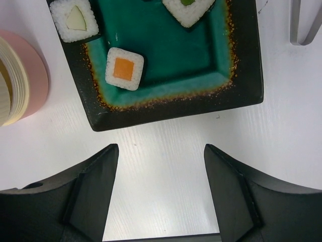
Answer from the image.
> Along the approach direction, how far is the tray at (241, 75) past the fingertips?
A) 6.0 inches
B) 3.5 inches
B
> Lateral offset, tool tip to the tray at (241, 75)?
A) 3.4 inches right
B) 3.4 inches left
A
